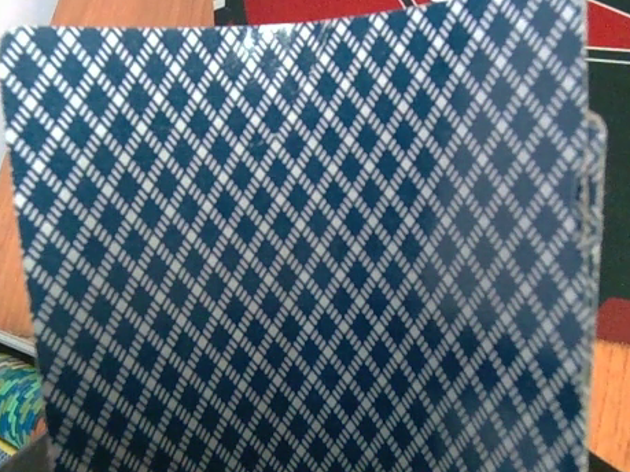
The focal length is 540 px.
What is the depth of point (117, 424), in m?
0.058
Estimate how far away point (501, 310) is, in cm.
5.3
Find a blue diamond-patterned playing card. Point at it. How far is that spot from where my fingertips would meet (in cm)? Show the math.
Where the fingertips would meet: at (300, 391), depth ≈ 9.5 cm
Blue diamond-patterned playing card: at (312, 240), depth ≈ 5.8 cm
Forward = object depth - fingertip depth = 5.8 - 9.5 = -3.7 cm
Right of the fingertips ≈ 0.1 cm
Down from the fingertips ≈ -3.0 cm
Straight-line distance = √(forward² + right² + down²) = √((-3.7)² + 0.1² + (-3.0)²) = 4.8 cm
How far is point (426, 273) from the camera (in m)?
0.055
